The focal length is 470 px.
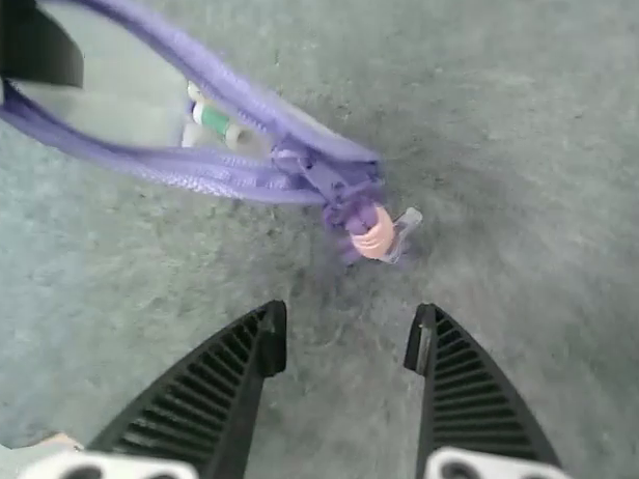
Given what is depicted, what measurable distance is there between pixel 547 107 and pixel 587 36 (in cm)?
6.9

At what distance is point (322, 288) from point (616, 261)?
181 millimetres

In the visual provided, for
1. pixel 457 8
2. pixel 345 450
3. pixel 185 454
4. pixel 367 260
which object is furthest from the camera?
pixel 457 8

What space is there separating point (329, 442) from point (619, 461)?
156 millimetres

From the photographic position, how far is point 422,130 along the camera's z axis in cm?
33.7

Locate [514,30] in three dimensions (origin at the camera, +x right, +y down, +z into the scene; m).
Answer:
(0.147, -0.158, 0.354)

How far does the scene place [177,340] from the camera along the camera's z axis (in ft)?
1.02

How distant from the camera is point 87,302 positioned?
33.6 cm

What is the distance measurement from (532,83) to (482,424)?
1.033ft

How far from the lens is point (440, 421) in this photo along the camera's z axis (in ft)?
0.29

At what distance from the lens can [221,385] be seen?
100mm

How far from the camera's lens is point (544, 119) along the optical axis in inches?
12.71

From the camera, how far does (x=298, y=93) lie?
369 mm

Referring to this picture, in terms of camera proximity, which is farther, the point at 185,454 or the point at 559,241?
the point at 559,241

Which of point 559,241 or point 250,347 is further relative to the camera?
point 559,241

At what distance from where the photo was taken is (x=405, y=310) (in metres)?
0.29

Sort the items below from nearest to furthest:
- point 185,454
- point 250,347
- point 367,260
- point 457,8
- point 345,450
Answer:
1. point 185,454
2. point 250,347
3. point 345,450
4. point 367,260
5. point 457,8

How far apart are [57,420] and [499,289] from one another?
29.6cm

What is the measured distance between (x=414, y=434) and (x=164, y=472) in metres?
0.22

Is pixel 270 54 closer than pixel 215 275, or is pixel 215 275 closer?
pixel 215 275

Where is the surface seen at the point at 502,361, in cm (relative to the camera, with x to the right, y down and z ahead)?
(10.7, 7.1, 27.2)

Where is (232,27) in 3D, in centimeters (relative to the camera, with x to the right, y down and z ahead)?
(-7.5, -18.3, 40.7)

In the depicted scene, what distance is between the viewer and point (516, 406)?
0.289ft
